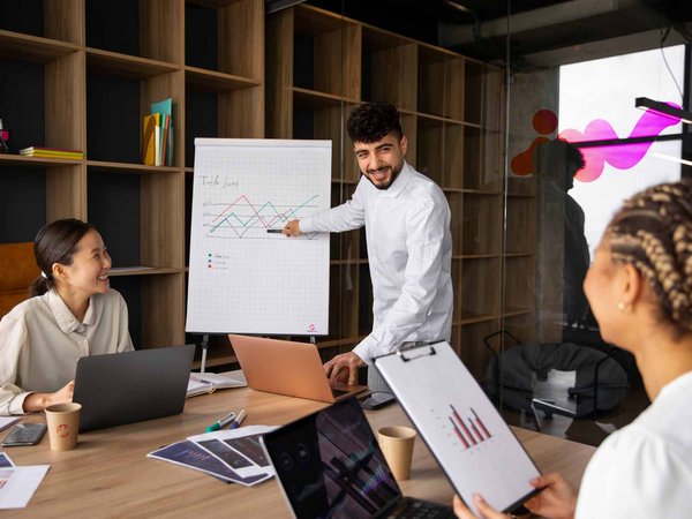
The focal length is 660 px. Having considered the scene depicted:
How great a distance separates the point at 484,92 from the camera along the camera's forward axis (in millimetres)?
3256

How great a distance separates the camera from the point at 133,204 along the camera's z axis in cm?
364

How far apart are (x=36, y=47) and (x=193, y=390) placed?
1908 millimetres

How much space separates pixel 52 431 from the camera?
1.46 meters

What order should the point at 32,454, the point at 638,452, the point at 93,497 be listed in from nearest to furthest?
the point at 638,452 → the point at 93,497 → the point at 32,454

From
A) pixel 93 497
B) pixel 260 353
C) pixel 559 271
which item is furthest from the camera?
pixel 559 271

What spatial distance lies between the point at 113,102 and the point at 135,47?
0.33 m

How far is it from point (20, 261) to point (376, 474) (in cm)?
224

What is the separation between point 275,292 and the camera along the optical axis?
3260 millimetres

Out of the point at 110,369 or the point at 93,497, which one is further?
the point at 110,369

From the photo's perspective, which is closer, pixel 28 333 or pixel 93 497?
pixel 93 497

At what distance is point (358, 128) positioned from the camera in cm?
269

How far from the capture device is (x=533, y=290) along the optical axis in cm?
318

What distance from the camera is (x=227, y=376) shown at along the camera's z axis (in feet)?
7.22

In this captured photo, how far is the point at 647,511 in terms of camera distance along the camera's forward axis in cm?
70

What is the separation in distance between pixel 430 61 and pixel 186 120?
1.42 meters

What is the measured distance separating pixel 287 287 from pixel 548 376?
1339 millimetres

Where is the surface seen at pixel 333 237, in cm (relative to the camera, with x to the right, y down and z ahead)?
(-7, -14, 407)

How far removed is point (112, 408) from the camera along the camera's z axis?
1628 millimetres

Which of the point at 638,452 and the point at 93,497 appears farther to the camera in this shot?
the point at 93,497

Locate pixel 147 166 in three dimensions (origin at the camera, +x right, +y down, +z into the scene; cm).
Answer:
(-98, -46, 329)

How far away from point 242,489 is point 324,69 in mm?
3338

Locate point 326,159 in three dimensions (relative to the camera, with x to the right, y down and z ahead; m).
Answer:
(-0.10, -0.50, 3.36)
